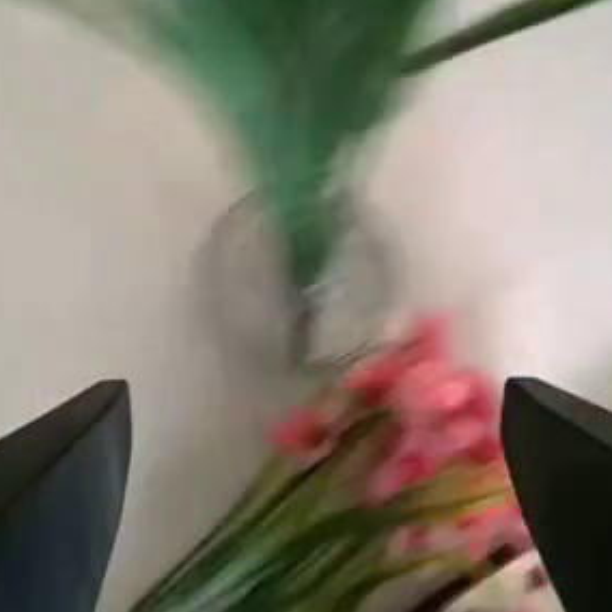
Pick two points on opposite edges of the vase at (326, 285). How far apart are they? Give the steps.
Real size ≈ 8.4 cm
Opposite edges: (202, 282), (396, 287)
Size in the image = √((396 − 202)² + (287 − 282)²) = 194 px
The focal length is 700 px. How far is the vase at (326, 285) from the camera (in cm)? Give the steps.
Distance from the camera = focal length × real size / size in the image = 700 × 8.4 / 194 = 30.3 cm
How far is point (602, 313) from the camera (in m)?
0.30
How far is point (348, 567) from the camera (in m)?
0.27
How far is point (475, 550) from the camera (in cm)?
25.3
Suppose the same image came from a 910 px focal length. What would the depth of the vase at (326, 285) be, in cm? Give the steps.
Distance from the camera = focal length × real size / size in the image = 910 × 8.4 / 194 = 39.4 cm
